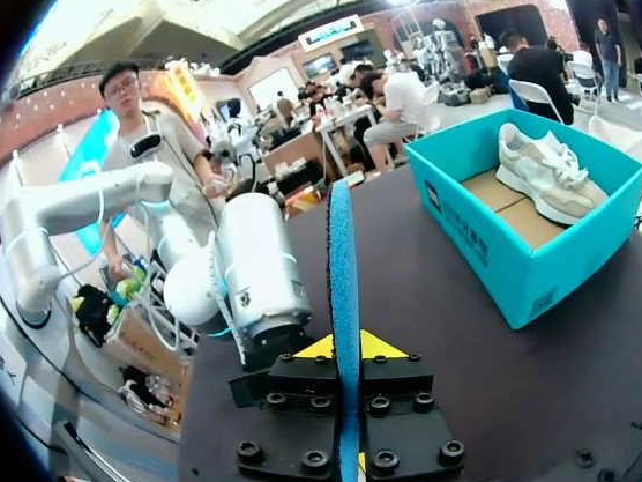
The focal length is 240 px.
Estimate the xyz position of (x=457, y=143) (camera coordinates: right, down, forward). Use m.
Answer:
(0.287, -0.211, 0.431)

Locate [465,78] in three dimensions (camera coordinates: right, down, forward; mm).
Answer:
(2577, -3092, 3174)

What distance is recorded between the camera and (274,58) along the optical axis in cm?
571.2

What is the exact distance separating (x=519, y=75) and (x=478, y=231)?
66.87 inches

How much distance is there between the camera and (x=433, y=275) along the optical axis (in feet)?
1.16

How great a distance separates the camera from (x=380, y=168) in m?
2.22

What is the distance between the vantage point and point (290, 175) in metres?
2.37

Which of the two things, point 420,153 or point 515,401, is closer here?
point 515,401

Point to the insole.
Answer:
(343, 272)

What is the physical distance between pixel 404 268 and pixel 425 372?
34.8 cm

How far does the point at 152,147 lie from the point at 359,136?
6.748 ft

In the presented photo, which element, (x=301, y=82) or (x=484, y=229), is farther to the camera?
(x=301, y=82)

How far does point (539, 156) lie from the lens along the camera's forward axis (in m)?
0.26

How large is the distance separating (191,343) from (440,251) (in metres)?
2.11

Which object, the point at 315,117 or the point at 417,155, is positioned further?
the point at 315,117

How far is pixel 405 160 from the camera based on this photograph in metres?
2.33

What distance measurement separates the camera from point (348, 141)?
251.2 centimetres

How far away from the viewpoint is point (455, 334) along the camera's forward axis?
10.44 inches
